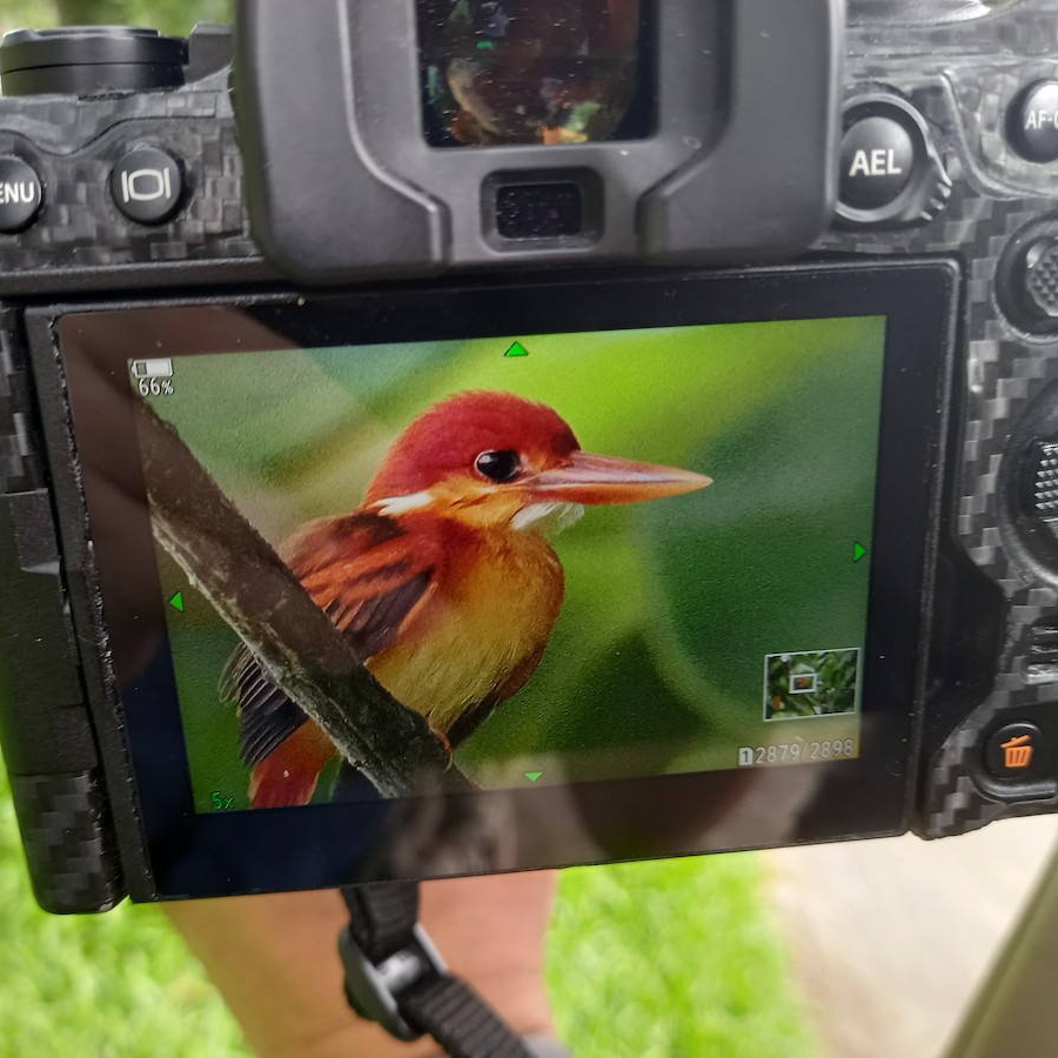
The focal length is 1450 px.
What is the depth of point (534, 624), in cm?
13.0
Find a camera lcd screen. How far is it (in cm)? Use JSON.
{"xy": [521, 558], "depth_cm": 12.9}
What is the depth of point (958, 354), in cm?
12.6
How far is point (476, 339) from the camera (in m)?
0.121
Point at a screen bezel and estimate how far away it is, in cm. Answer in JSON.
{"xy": [516, 810], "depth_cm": 13.5}
